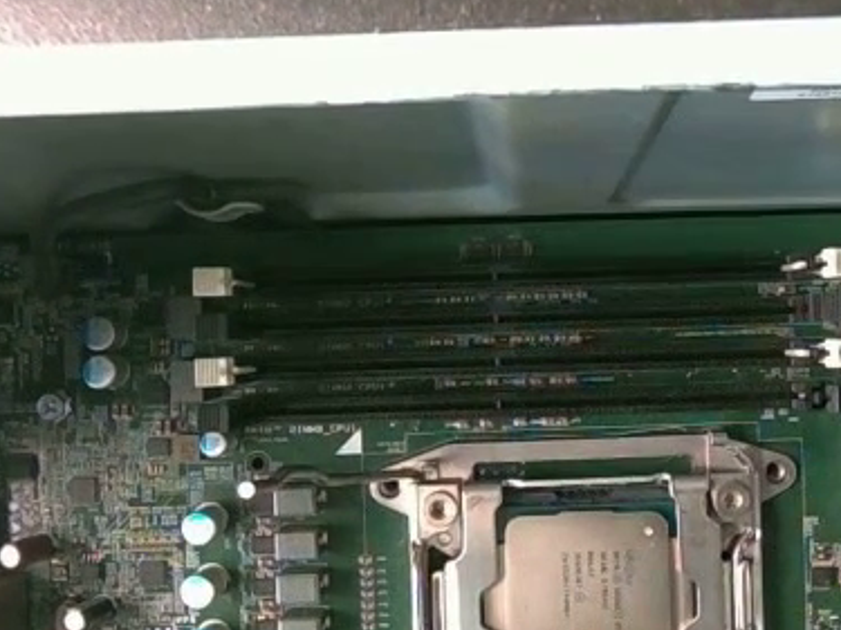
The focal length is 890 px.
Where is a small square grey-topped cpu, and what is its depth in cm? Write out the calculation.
Location: (584, 575)
Opposite edges: (484, 607), (670, 598)
Size in pixels = sqrt((670 - 484)^2 + (607 - 598)^2) = 186 px
Physical size: about 4.4 cm
Distance from the camera = focal length * physical size / size in pixels = 890 * 4.4 / 186 = 21.1 cm
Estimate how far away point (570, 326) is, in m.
0.216
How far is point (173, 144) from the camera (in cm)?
15.4
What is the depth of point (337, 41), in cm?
6.8
